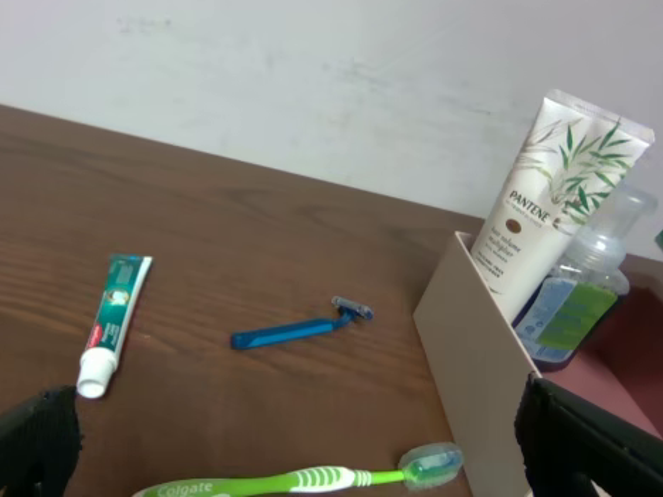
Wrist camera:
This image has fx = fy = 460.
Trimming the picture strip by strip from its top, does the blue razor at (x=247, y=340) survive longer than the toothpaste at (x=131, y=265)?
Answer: Yes.
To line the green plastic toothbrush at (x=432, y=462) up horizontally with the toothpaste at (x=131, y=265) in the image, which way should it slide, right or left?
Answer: Left.
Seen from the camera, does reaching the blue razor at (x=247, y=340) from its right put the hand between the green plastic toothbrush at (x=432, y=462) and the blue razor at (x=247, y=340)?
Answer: Yes.
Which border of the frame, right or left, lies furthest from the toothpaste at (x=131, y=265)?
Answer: Right.
